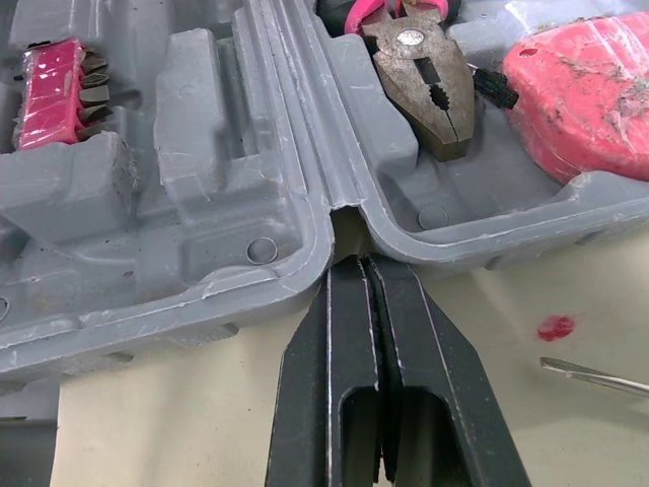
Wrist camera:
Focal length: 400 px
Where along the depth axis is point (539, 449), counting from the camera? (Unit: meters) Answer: About 0.09 meters from the camera.
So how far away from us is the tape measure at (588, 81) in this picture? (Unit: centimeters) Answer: Its depth is about 10 centimeters.
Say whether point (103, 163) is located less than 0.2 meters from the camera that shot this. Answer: yep
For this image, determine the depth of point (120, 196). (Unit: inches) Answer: Roughly 4 inches.
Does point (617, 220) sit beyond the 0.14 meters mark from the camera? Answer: nope
